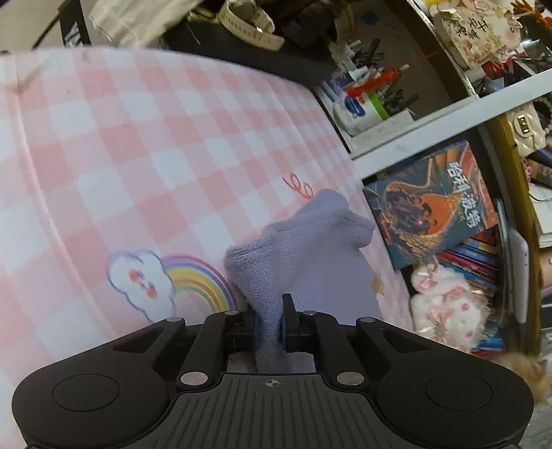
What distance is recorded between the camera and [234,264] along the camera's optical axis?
130 mm

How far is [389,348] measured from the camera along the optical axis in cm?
7.0

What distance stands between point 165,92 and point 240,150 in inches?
3.19

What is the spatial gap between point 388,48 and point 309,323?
79.1 cm

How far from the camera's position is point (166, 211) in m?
0.144

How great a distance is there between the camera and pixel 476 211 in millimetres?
390

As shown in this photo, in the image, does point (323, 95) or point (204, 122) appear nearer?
point (204, 122)

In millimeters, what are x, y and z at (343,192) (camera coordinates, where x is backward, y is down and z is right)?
(-382, -47, 99)

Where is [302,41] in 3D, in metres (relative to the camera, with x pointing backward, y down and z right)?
(-0.345, -0.286, 0.042)

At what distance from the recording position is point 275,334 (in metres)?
0.122

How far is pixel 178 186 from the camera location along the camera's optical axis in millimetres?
158

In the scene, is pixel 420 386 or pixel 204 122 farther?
pixel 204 122

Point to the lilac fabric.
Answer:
(308, 261)

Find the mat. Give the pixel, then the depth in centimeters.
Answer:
[130,150], 13.6 centimeters

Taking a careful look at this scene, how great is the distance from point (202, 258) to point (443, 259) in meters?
0.585

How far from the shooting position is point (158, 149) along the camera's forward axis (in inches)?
6.05

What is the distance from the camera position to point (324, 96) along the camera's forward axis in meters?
0.536

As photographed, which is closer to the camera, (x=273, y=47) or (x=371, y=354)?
(x=371, y=354)
